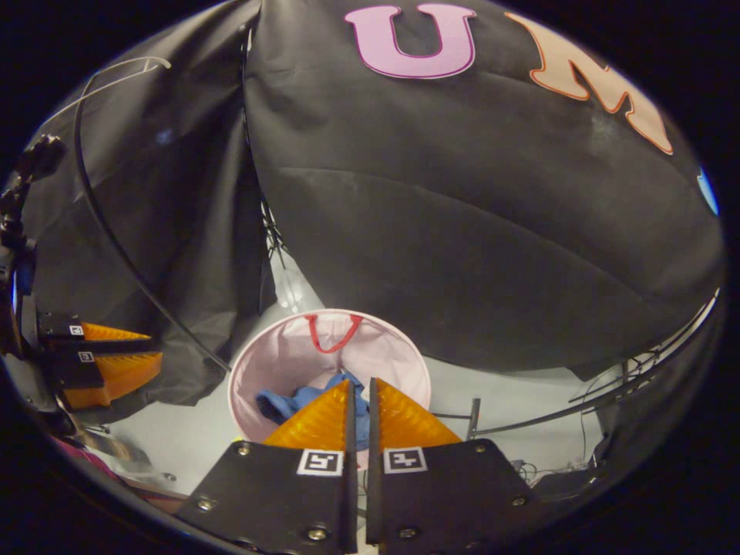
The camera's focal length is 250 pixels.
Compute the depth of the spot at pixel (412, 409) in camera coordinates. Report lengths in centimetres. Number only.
9.6
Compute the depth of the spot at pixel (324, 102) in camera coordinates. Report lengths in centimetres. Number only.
41.1
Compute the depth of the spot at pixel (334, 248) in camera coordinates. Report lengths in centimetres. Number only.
65.5
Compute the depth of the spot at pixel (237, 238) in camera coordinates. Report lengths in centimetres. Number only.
62.4
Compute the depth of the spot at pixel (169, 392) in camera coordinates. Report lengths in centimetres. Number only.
55.2
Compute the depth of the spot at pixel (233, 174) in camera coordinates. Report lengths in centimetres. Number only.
53.8
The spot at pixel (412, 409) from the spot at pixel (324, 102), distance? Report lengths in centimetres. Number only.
61.9
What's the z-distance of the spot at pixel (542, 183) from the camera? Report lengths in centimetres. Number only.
33.3
